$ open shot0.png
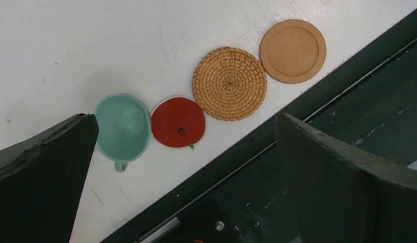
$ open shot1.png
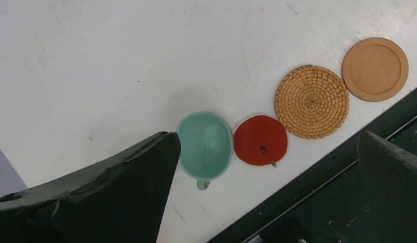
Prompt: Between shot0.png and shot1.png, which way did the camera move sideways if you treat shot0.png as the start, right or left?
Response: left

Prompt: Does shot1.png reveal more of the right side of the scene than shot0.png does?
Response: no

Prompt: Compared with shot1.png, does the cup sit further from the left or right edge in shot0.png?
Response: right

